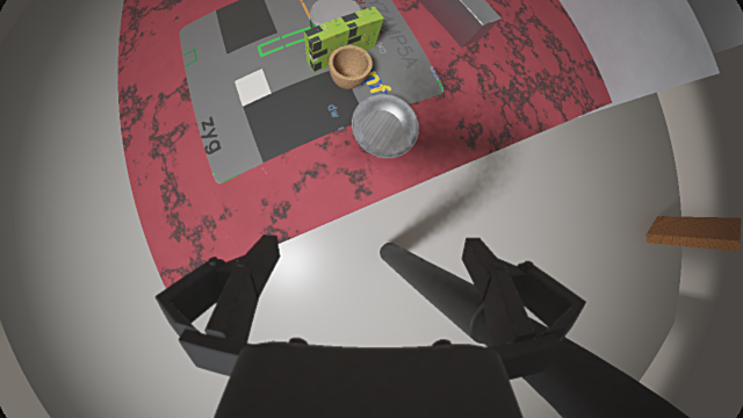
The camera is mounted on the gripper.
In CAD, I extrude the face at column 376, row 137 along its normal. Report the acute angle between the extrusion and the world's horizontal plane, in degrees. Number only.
90
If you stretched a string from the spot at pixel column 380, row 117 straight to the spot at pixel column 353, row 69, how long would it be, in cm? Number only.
9.0
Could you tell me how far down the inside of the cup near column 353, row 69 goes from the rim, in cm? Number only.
4.6
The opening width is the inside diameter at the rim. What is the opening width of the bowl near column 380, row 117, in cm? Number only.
9.3
